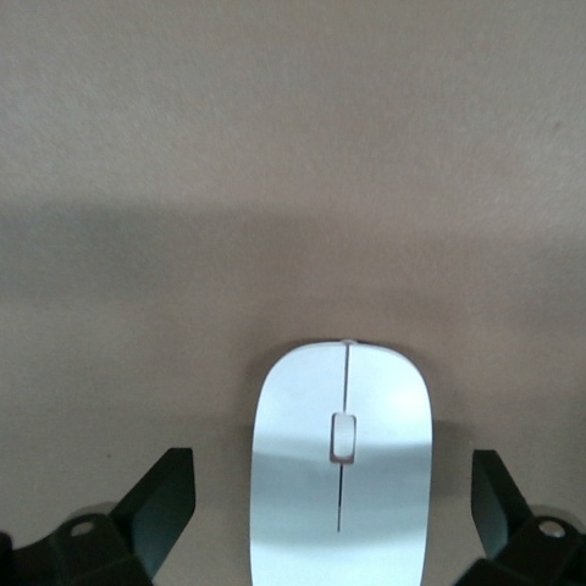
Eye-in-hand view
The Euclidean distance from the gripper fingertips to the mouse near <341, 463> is 2.5 cm.
